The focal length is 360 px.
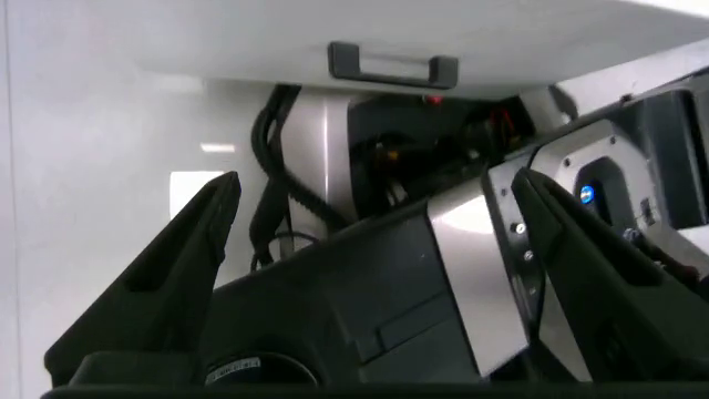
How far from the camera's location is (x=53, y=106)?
48.3 cm

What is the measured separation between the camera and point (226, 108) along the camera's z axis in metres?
0.598

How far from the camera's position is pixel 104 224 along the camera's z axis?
588 mm

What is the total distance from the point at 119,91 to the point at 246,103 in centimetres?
18.2

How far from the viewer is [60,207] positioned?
0.563 metres

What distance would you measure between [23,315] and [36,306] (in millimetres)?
19

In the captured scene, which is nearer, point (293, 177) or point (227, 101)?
point (293, 177)

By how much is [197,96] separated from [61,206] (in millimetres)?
271

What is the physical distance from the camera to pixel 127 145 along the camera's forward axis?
564 mm

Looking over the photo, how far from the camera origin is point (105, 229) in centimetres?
59.1

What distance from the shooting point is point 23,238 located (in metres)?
0.557

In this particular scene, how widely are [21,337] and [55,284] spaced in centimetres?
9.3

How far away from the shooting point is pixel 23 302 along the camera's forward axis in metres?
0.565

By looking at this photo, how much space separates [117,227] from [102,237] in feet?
0.093

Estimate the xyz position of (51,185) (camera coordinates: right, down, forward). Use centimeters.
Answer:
(-45.1, -2.7, 54.3)

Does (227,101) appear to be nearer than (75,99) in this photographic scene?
No

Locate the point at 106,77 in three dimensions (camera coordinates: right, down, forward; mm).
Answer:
(-332, -172, 490)

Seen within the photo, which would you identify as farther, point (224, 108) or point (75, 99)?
point (224, 108)

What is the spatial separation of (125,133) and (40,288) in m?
0.284

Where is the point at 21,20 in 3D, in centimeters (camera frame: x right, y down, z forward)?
(-41.0, -22.7, 45.2)

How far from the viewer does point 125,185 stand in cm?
58.7
